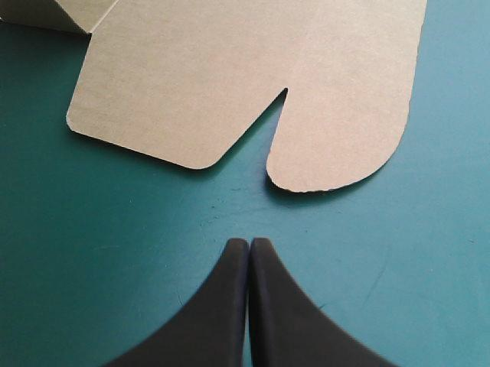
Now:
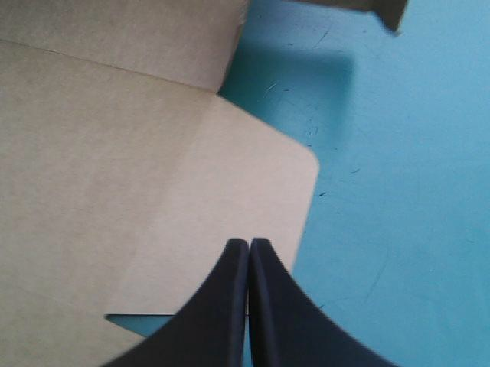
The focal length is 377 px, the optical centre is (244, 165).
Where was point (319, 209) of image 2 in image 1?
[320, 209]
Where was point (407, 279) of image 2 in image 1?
[408, 279]
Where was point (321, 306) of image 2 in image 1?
[321, 306]
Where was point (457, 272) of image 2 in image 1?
[457, 272]
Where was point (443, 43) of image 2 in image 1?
[444, 43]
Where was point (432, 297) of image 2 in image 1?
[433, 297]
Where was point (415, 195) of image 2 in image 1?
[415, 195]
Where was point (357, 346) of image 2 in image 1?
on the gripper
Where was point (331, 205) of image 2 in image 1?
[332, 205]
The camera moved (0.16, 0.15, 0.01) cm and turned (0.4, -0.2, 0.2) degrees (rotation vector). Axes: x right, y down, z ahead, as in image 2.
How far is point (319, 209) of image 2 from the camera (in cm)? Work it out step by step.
In image 1: (320, 209)
Lens distortion: small
Corrected for the turn = (320, 209) rotated by (-0.4, 0.2, -0.2) degrees = (322, 211)
Parallax in x = 322 - 319 = 3 px, too small to triangulate
Estimated depth ~ 26.6 cm
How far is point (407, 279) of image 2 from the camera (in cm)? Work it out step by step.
In image 1: (408, 279)
Lens distortion: small
Corrected for the turn = (408, 279) rotated by (-0.4, 0.2, -0.2) degrees = (410, 281)
Parallax in x = 410 - 407 = 3 px, too small to triangulate
Estimated depth ~ 24.4 cm
